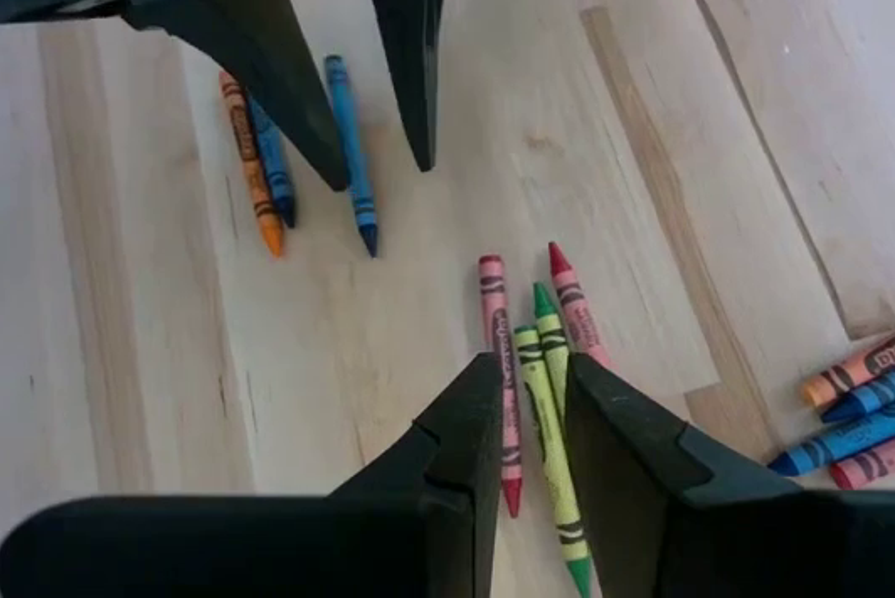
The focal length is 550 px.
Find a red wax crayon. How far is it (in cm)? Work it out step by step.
Location: (492, 270)
Opposite edges: (489, 254), (518, 509)
Apparent size = sqrt((518 - 489)**2 + (509 - 254)**2) = 257 px
Real size ~ 8.9 cm
Depth = focal length * real size / apparent size = 550 * 8.9 / 257 = 19.0 cm
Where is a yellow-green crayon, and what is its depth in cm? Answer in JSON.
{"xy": [525, 337], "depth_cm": 19.3}
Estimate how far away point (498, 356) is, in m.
0.195
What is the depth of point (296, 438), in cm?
20.9
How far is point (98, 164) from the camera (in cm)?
25.5
